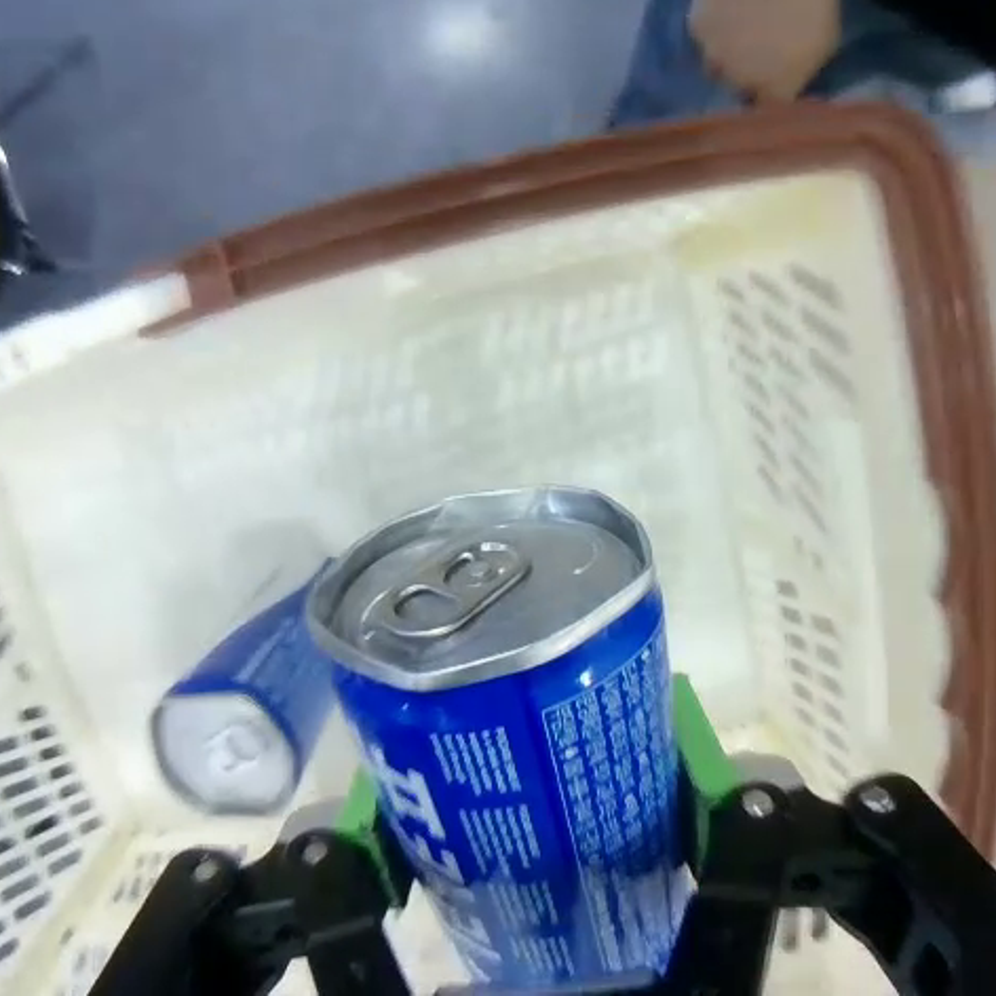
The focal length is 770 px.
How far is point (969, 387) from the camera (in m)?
0.129
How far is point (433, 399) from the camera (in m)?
0.330
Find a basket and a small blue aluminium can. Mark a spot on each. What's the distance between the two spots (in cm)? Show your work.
Basket: at (467, 309), depth ≈ 32.0 cm
Small blue aluminium can: at (490, 625), depth ≈ 9.9 cm
Difference in the image plane ≈ 10.0 cm
Depth difference = 32.0 - 9.9 = 22.1 cm
Straight-line distance = √(difference in the image plane² + depth difference²) = √(10.0² + 22.1²) = 24.3 cm
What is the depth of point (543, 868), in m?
0.104
